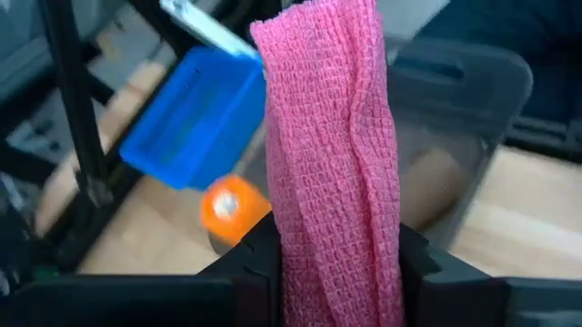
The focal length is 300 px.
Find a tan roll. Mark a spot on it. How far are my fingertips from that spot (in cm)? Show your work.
Where the fingertips would meet: at (320, 218), depth ≈ 11.0 cm
Tan roll: at (435, 178), depth ≈ 27.7 cm
Ahead = object depth − fingertip depth = 27.7 − 11.0 = 16.7 cm
Right of the fingertips ≈ 12.4 cm
Down from the fingertips ≈ -0.8 cm
Distance = √(ahead² + right² + down²) = √(16.7² + 12.4² + (-0.8)²) = 20.8 cm
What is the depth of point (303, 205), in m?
0.073
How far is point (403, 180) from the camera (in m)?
0.288
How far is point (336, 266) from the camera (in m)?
0.072
